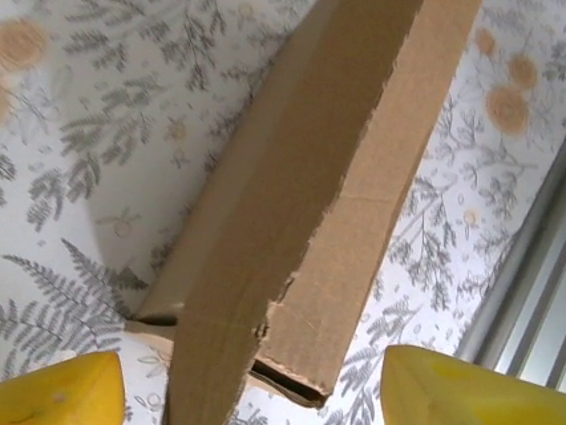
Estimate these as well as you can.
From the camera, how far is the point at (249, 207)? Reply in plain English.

The range from the camera to the point at (249, 207) is 14.0 centimetres.

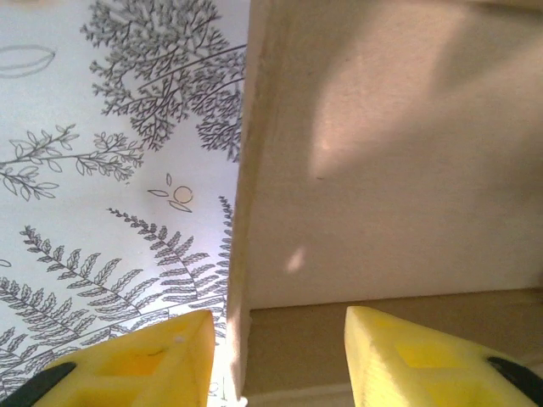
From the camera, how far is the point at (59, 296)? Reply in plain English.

The range from the camera to the point at (59, 296) is 12.9 centimetres.

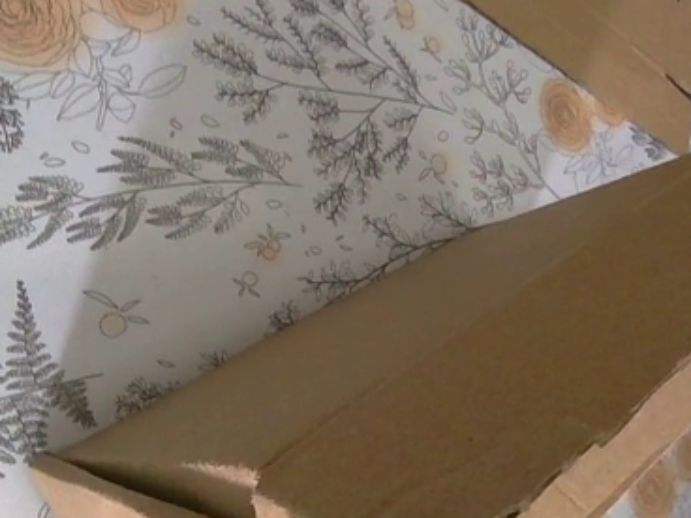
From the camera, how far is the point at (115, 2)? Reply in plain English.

The range from the camera to the point at (115, 2) is 25.7 centimetres.

